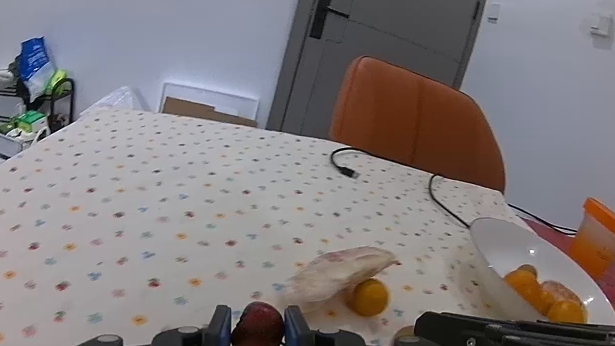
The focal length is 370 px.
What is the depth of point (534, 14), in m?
0.963
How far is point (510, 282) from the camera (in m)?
0.243
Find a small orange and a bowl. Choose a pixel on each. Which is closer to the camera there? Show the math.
Small orange: pixel (368, 299), depth ≈ 22.1 cm
Bowl: pixel (506, 246), depth ≈ 33.6 cm
Depths: 22.1 < 33.6
Answer: small orange
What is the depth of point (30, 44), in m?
1.306
